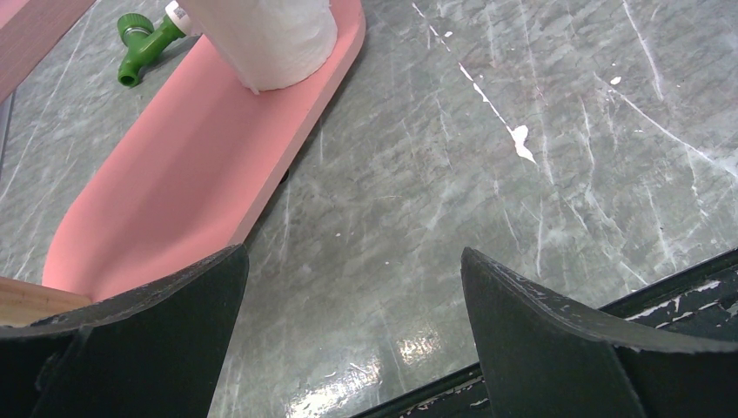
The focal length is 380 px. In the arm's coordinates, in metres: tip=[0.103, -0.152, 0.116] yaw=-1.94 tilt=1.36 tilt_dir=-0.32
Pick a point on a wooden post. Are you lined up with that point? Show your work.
Wooden post: pixel (31, 302)
Going straight down, the gripper lands at: (397, 312)
Gap right in the image ≈ -0.231 m
Gap up in the image ≈ 0.002 m
Image right, in the arm's axes = (cos(yaw), sin(yaw)) = (cos(-1.94), sin(-1.94)) = (-0.361, -0.933)
Image up, in the arm's axes = (-sin(yaw), cos(yaw)) = (0.933, -0.361)
Move = gap right · image right + gap up · image up = -0.231 · (-0.361, -0.933) + 0.002 · (0.933, -0.361) = (0.085, 0.215) m
New position = tip + move = (0.103, -0.152) + (0.085, 0.215) = (0.188, 0.063) m
Length of the move = √(0.085² + 0.215²) = 0.231 m
Lined up (within 0.02 m)? 0.231 ≥ 0.02, so no
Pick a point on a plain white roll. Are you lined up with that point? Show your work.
Plain white roll: pixel (270, 35)
Going straight down, the gripper lands at: (397, 312)
Gap right in the image ≈ -0.078 m
Gap up in the image ≈ 0.190 m
Image right, in the arm's axes = (cos(yaw), sin(yaw)) = (cos(-1.94), sin(-1.94)) = (-0.361, -0.933)
Image up, in the arm's axes = (-sin(yaw), cos(yaw)) = (0.933, -0.361)
Move = gap right · image right + gap up · image up = -0.078 · (-0.361, -0.933) + 0.190 · (0.933, -0.361) = (0.205, 0.004) m
New position = tip + move = (0.103, -0.152) + (0.205, 0.004) = (0.308, -0.148) m
Length of the move = √(0.205² + 0.004²) = 0.205 m
Lined up (within 0.02 m)? 0.205 ≥ 0.02, so no
